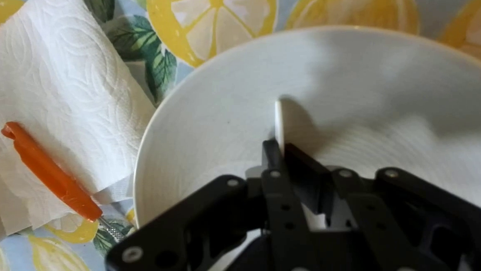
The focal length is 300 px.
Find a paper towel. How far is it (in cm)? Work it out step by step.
Location: (56, 79)
Opposite edges: (12, 15), (91, 194)
Apparent size = √((91 − 12)² + (194 − 15)²) = 196 px
True size ≈ 14.0 cm
Distance = focal length × true size ÷ apparent size = 300 × 14.0 ÷ 196 = 21.4 cm
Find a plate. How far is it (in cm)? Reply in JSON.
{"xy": [201, 105], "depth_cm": 16.8}
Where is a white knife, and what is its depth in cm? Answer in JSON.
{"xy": [279, 123], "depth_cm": 16.5}
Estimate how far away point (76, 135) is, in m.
0.225
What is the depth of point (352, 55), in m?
0.134
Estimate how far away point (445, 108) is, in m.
0.132
